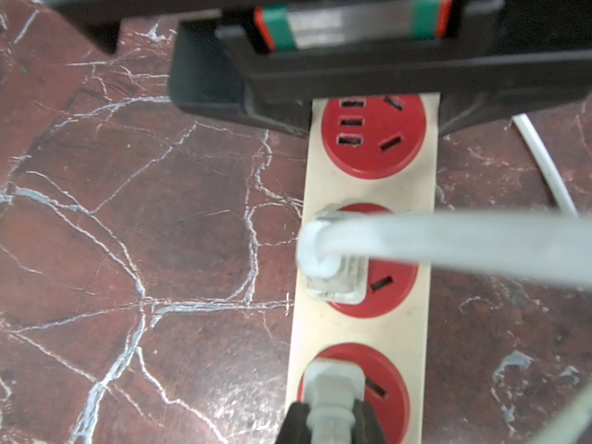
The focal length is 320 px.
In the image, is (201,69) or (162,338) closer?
(201,69)

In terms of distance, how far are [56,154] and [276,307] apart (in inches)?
5.60

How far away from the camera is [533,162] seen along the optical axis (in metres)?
0.12

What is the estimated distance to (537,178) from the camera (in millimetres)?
124

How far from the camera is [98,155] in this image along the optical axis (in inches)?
7.01

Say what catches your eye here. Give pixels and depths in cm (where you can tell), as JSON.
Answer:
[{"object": "pale grey plug", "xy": [333, 390]}, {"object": "cream power strip", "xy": [359, 329], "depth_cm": 10.4}, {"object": "clear-white plug", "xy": [335, 272]}]

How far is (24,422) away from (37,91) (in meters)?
0.16

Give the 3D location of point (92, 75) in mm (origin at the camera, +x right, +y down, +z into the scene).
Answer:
(-108, -73, 186)

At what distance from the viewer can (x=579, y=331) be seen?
0.11 m

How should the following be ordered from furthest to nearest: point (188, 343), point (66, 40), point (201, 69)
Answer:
point (66, 40) > point (188, 343) > point (201, 69)

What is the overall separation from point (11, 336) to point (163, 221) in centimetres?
9.5

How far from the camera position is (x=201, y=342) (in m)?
0.15

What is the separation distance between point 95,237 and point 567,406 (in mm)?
222

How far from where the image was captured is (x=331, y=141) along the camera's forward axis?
0.378 ft

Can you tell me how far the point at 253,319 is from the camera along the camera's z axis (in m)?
0.14

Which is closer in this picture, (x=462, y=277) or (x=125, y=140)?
(x=462, y=277)

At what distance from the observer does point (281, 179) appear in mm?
151

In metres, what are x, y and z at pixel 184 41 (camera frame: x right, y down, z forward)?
(-0.027, -0.041, 0.083)
